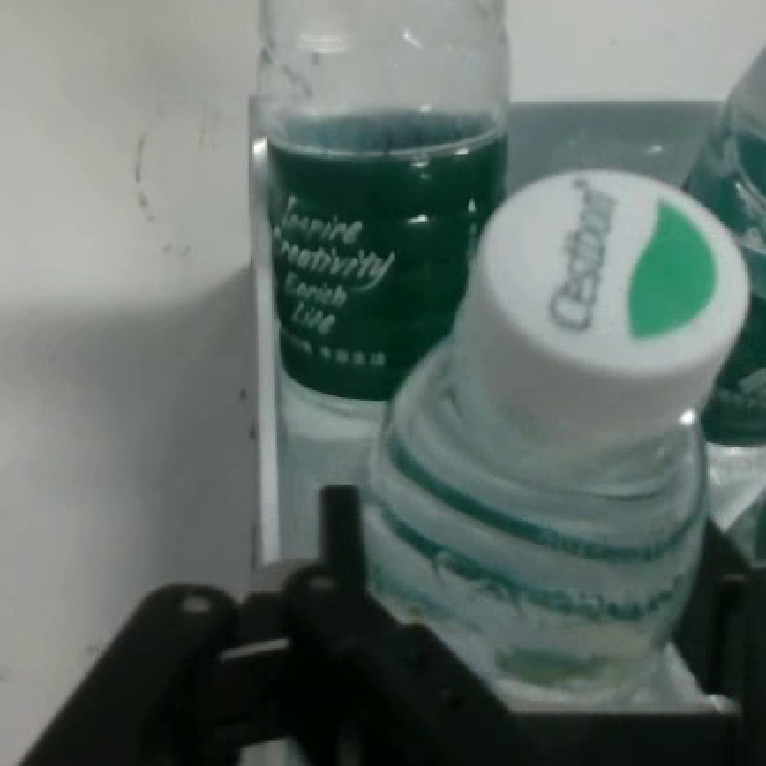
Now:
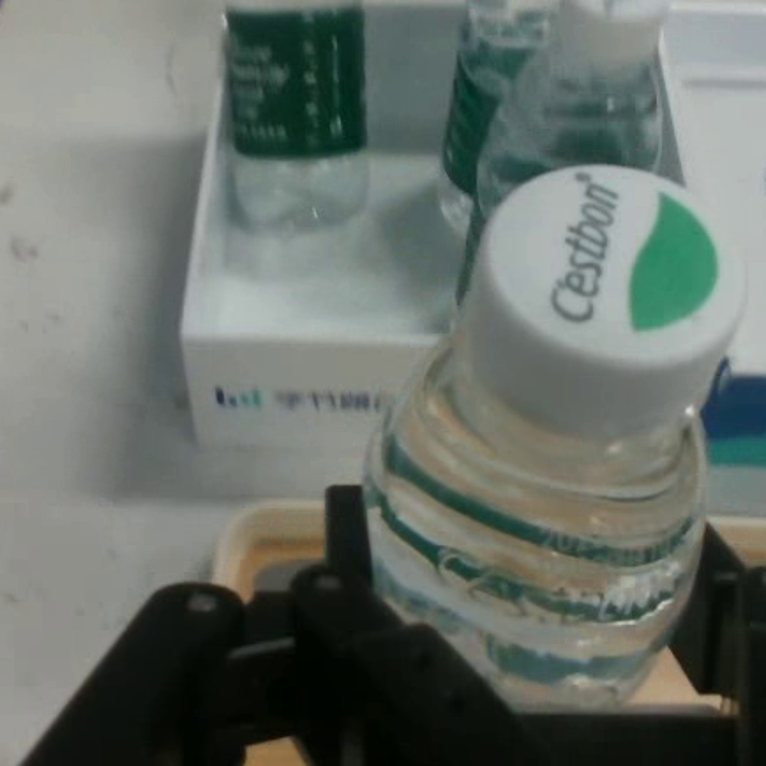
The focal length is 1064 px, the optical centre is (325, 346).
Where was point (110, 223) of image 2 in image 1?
[71, 455]
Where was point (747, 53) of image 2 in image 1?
out of view
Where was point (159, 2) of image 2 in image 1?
[113, 68]
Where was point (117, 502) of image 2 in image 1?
out of view
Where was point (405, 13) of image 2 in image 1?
[534, 118]
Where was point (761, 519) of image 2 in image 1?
out of view
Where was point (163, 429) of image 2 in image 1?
out of view
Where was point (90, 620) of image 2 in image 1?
out of view
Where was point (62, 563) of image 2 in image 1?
out of view
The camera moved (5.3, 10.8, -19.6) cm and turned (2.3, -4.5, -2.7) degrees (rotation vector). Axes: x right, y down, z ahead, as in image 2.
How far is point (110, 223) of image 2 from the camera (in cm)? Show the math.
In image 1: (71, 455)
Lens distortion: small
Corrected for the turn = (71, 455) rotated by (-2.3, 4.5, 2.7) degrees = (151, 486)
Shift in y = 486 − 223 = 263 px
Pixels from centre = 486 − 346 = 140 px
Depth = (focal length × move down − pixels from centre × move ahead) ÷ shift = (1064 × 10.8 − 140 × (-19.6)) ÷ 263 = (11491.2 − (-2744)) ÷ 263 = 14235.2 ÷ 263 = 54.1 cm
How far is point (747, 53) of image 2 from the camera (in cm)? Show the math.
In image 1: out of view, so can't triangulate
Depth by eye ≈ 50.9 cm
